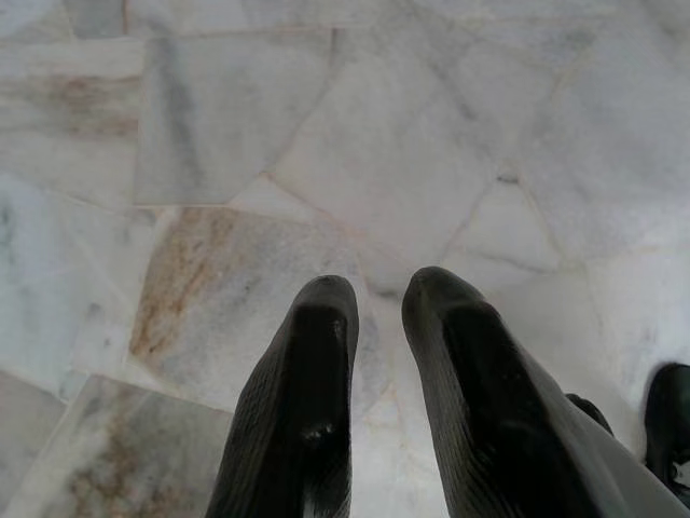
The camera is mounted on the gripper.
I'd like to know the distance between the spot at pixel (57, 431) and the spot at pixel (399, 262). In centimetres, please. Around 62 centimetres, point to point.
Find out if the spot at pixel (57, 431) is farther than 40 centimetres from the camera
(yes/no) yes
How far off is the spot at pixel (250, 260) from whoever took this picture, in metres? Approximately 0.70 metres.
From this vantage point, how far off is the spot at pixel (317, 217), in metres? 0.69 metres.
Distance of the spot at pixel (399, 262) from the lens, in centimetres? That's 67 centimetres.
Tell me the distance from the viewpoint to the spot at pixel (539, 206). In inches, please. Roughly 26 inches.
